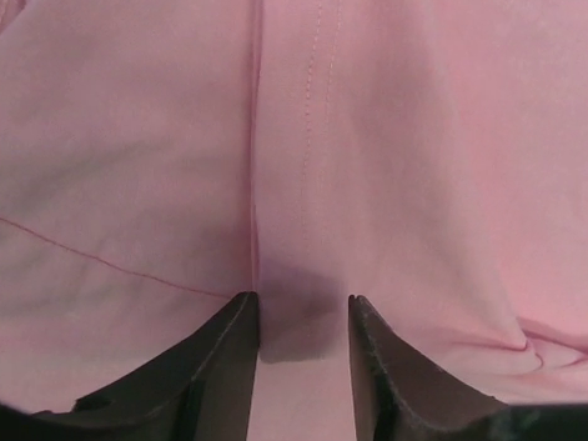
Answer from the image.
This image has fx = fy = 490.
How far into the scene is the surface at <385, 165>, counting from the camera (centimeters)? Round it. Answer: 16
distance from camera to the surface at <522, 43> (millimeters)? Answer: 150
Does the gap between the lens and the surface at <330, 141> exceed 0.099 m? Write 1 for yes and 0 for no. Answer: 1
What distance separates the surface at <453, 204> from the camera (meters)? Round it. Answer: 0.16
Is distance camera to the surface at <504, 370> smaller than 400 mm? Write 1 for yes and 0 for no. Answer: 1
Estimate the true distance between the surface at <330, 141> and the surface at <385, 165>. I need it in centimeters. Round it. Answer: 2
